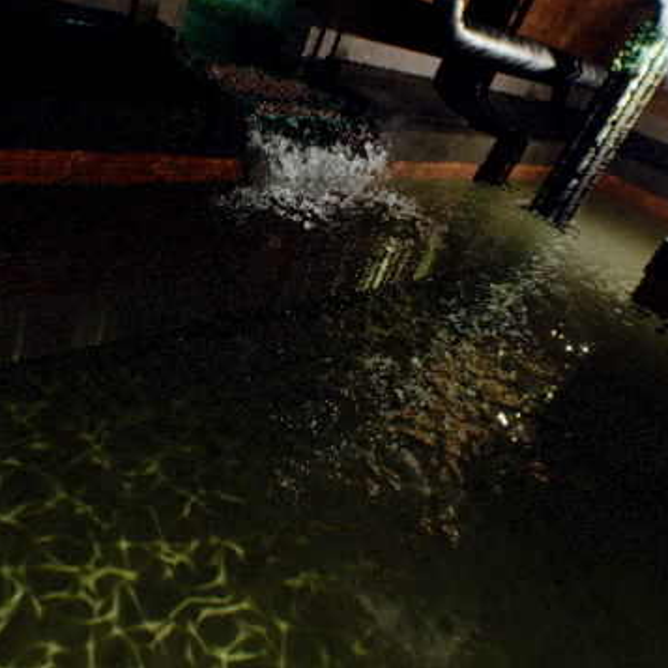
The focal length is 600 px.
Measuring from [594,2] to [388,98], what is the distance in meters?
8.87

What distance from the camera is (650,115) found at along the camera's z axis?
22547 mm

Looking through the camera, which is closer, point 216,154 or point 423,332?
point 216,154

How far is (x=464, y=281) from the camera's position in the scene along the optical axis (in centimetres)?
1927

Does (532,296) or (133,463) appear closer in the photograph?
(133,463)

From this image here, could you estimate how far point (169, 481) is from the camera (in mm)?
9421

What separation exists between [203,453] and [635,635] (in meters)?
7.34

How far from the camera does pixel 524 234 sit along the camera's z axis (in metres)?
15.9

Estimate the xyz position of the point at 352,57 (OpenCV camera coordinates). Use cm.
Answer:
(37, -632, 1317)

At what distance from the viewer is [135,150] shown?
7.80 metres

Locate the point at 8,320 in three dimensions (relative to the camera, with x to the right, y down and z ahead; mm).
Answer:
(-4770, -195, 8120)

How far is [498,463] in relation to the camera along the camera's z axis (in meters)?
13.2

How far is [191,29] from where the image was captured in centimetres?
1395

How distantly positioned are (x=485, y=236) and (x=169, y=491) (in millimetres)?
13233

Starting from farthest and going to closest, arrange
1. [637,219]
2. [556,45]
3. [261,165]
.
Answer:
[637,219]
[556,45]
[261,165]

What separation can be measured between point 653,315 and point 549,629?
5.90 m

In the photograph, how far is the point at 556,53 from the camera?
14494 mm

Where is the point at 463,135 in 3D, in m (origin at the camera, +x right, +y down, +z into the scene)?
(2.88, -4.67, 14.10)

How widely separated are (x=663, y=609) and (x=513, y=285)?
289 inches

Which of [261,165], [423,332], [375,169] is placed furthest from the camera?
[423,332]

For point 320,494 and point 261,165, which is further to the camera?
point 320,494

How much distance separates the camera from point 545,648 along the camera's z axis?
10144 millimetres

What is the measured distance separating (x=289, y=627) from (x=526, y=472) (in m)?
6.50
